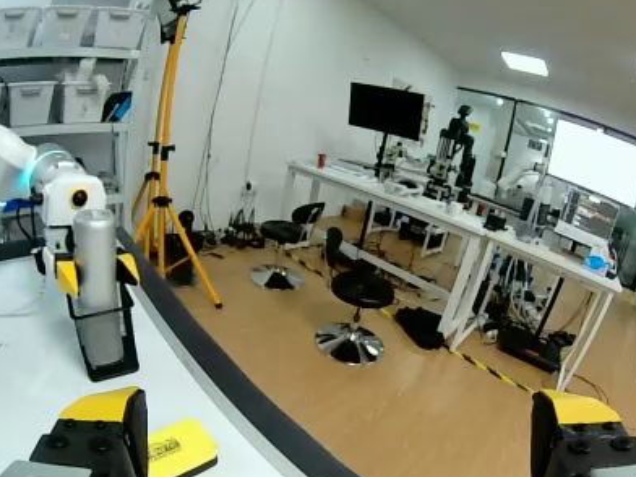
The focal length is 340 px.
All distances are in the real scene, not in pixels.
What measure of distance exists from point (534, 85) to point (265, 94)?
14.007 ft

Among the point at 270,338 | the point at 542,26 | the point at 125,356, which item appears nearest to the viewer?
the point at 125,356

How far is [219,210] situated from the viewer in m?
2.919

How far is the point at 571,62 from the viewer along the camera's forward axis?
2.857 metres

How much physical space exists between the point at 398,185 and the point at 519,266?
4.525 ft

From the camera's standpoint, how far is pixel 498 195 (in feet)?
9.485

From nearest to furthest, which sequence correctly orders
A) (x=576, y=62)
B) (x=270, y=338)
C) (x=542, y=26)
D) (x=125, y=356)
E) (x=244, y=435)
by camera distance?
(x=244, y=435) → (x=125, y=356) → (x=270, y=338) → (x=542, y=26) → (x=576, y=62)

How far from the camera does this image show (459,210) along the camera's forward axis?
6.393 feet

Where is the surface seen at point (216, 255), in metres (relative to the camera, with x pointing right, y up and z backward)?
(-0.791, -0.129, -2.587)

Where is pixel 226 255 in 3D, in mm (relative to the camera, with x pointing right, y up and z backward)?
(-720, -131, -2620)

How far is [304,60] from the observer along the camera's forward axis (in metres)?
2.994

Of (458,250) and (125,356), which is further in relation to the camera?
(458,250)

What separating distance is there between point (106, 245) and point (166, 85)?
1.648m

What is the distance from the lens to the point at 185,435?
0.272 m

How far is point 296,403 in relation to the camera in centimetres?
132.7

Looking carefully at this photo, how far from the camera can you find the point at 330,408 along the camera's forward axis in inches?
52.34

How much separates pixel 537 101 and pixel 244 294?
208.48 inches

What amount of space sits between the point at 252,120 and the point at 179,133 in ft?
2.280

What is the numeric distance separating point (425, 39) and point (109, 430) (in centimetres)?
516.7

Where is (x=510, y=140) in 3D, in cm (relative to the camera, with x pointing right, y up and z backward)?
(314.3, 165.1, -484.9)

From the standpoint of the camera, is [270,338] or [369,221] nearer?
[270,338]

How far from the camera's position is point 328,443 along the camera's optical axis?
1141 mm
